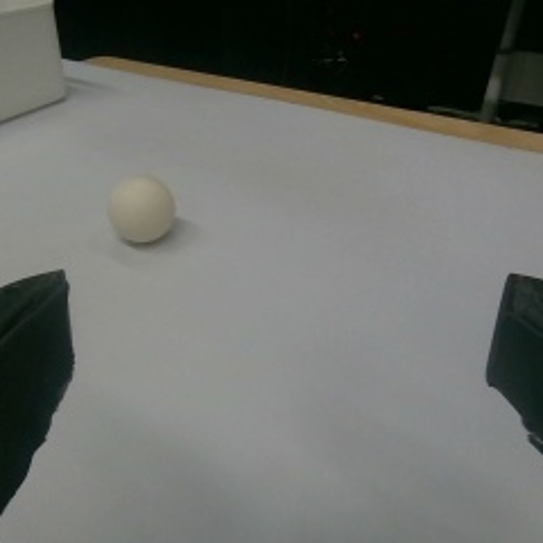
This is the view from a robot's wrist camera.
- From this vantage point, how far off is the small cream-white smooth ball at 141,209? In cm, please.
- 28.1 cm
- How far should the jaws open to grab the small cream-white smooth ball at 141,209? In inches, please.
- 1.5 in
